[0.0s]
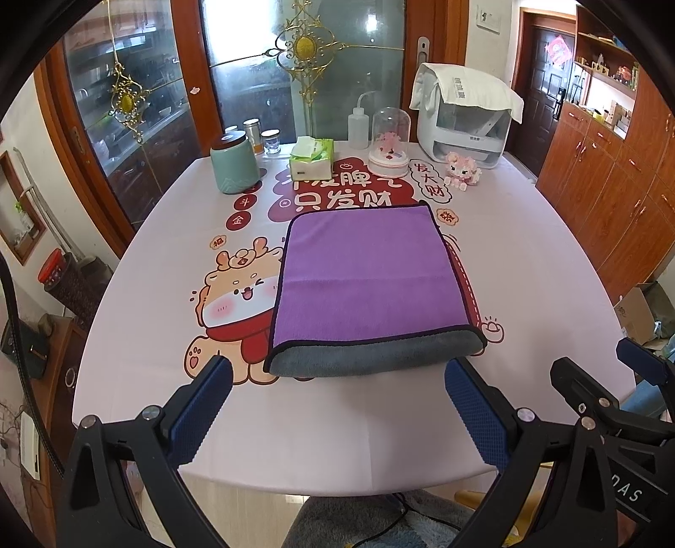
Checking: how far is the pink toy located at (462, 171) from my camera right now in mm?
536 mm
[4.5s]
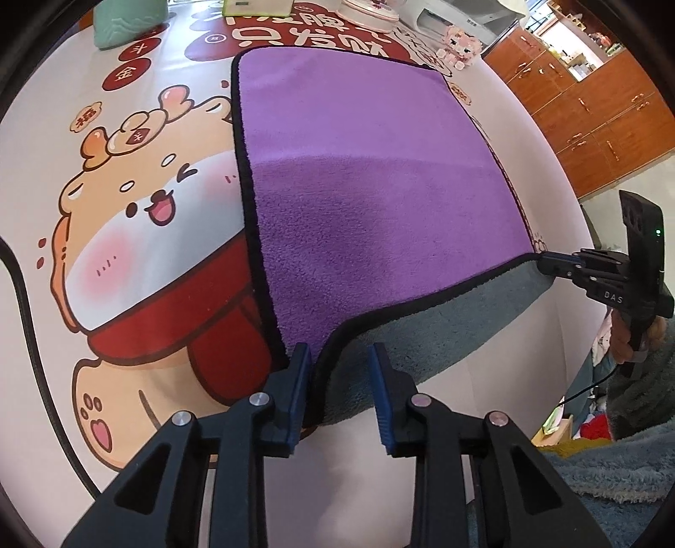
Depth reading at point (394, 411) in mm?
73 mm
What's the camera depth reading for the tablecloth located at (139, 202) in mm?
117 mm
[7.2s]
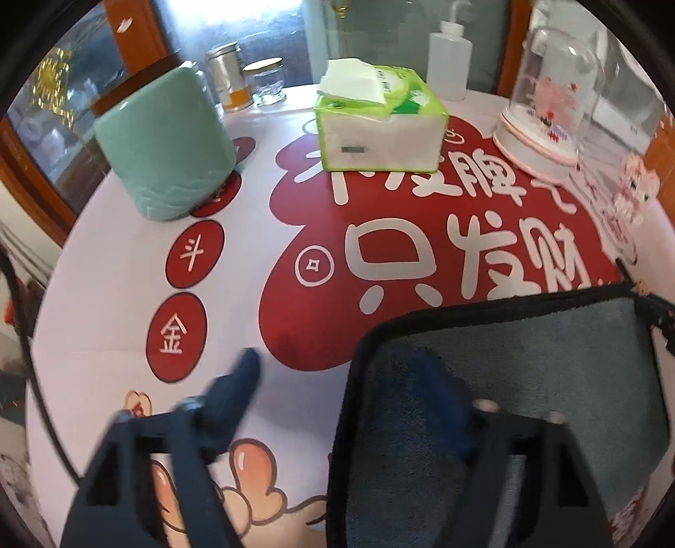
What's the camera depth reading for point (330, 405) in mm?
124 mm
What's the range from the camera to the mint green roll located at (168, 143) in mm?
141 mm
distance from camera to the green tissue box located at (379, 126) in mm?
160 mm
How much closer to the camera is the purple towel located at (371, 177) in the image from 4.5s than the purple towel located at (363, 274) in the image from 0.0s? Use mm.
239 mm
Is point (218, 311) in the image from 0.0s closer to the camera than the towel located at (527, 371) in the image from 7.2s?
No
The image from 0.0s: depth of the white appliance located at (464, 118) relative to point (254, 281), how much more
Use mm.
128 mm
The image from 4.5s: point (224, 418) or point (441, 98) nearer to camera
Point (224, 418)
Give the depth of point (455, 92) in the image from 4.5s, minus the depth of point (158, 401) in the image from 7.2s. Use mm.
153 mm
